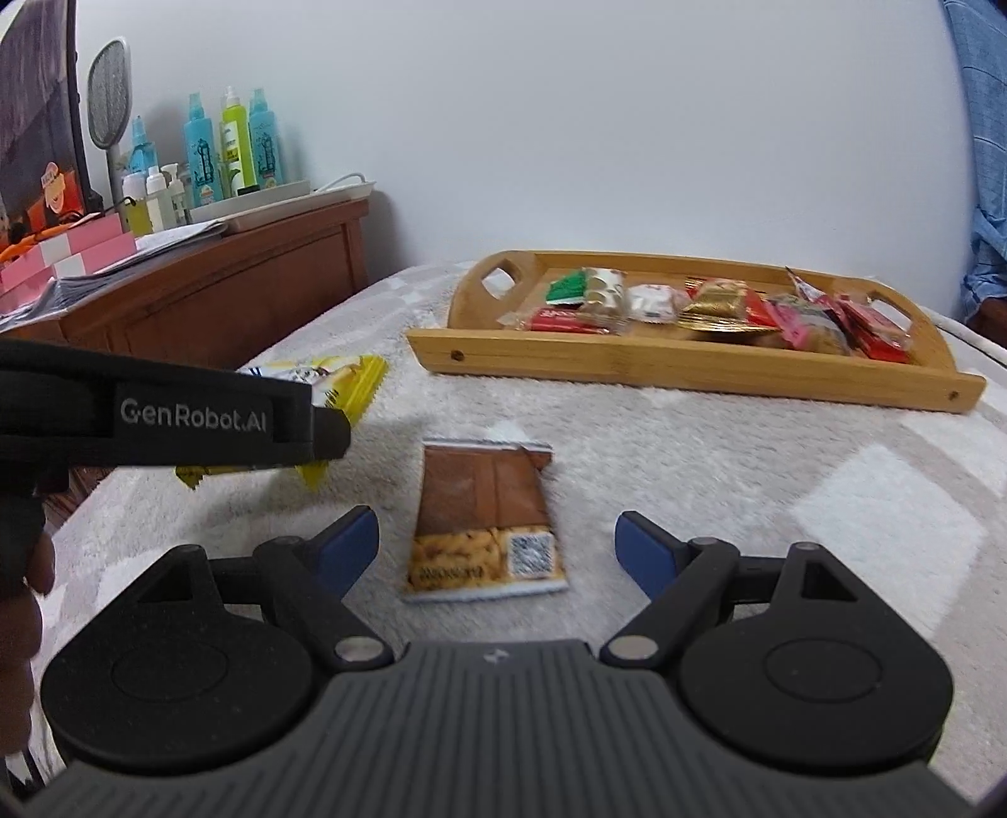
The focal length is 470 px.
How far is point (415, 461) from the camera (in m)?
0.217
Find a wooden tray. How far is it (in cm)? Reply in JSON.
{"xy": [652, 356], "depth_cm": 24.4}
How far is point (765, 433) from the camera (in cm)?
20.8
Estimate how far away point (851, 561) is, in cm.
13.5
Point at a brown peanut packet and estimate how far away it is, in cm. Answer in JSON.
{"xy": [484, 540], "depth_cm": 16.0}
